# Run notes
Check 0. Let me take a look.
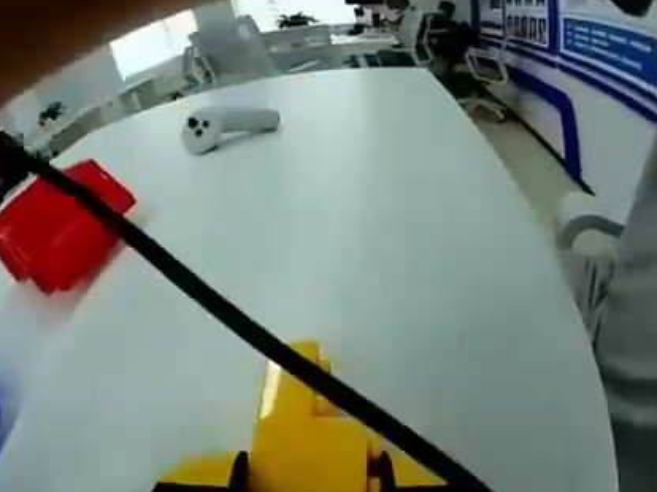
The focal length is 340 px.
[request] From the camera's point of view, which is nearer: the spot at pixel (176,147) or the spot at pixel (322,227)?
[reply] spot at pixel (322,227)
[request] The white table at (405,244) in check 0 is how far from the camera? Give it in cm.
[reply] 21.4
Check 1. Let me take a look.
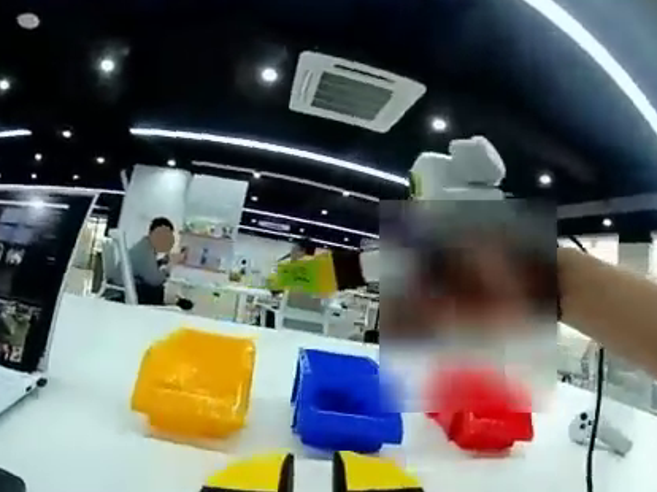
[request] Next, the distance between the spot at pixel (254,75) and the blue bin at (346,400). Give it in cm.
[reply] 292.9
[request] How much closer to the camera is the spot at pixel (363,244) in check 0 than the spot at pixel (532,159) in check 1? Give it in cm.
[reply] 290.8
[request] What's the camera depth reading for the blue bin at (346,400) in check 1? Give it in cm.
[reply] 43.5
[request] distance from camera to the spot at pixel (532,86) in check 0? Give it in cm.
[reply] 237.7
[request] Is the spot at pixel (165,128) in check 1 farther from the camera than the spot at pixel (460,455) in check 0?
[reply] Yes.
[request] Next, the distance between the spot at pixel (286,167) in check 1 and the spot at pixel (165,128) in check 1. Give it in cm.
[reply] 187.0
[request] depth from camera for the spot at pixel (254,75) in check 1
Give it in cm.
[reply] 267.7
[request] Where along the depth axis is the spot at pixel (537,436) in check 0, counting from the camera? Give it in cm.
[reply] 10.7
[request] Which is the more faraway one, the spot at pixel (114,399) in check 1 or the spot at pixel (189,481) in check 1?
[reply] spot at pixel (114,399) in check 1
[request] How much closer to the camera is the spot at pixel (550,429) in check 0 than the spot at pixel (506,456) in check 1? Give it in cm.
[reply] 21.8
